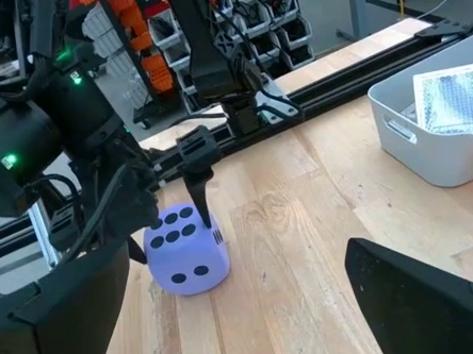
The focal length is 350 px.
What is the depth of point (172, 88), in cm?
250.7
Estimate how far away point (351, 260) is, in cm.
10.4
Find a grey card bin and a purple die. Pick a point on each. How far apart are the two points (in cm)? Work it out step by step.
Grey card bin: at (447, 158), depth ≈ 34.8 cm
Purple die: at (186, 253), depth ≈ 36.7 cm
Gap in the image plane ≈ 28.4 cm
Depth gap = 36.7 − 34.8 = 1.9 cm
Straight-line distance = √(gap in the image plane² + depth gap²) = √(28.4² + 1.9²) = 28.5 cm
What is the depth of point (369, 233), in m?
0.374
